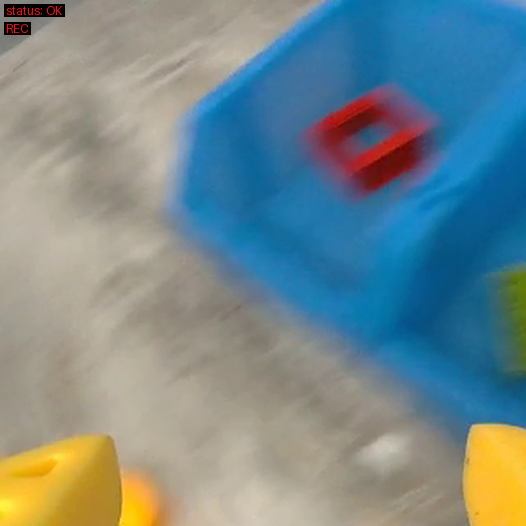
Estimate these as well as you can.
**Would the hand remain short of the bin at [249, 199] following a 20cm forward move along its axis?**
yes

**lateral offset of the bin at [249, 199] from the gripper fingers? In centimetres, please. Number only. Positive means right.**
-2.4

